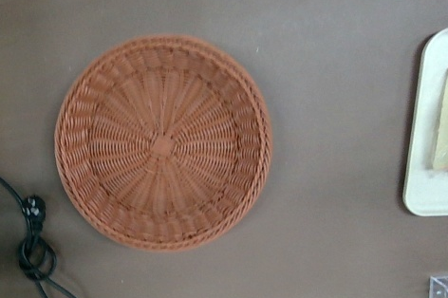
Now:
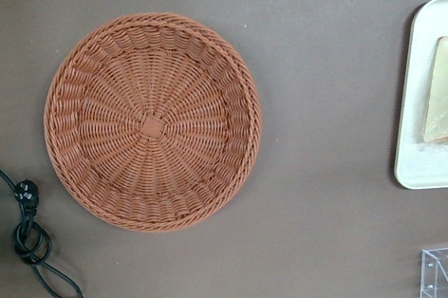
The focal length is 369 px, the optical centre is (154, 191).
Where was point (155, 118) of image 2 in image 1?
[165, 137]
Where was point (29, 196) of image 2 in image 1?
[36, 212]
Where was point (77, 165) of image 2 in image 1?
[86, 182]
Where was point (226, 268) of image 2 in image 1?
[231, 289]
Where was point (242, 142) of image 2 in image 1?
[252, 164]
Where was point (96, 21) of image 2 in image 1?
[110, 40]
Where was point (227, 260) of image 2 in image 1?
[233, 281]
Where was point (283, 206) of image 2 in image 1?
[291, 229]
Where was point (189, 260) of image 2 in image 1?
[194, 280]
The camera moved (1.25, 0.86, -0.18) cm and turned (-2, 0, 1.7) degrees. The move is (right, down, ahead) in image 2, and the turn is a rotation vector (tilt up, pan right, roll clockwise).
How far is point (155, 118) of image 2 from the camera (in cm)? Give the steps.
Match in image 1: (165, 137)
Lens distortion: small
Without the rotation = (165, 137) rotated by (2, 0, -1.7) degrees = (163, 123)
Disparity in x = 163 - 155 = 8 px, too small to triangulate
Depth by eye ≈ 52.5 cm
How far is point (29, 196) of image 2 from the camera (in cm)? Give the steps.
Match in image 1: (36, 212)
Lens distortion: small
Without the rotation = (36, 212) rotated by (2, 0, -1.7) degrees = (37, 203)
Disparity in x = 37 - 29 = 8 px, too small to triangulate
Depth by eye ≈ 55.2 cm
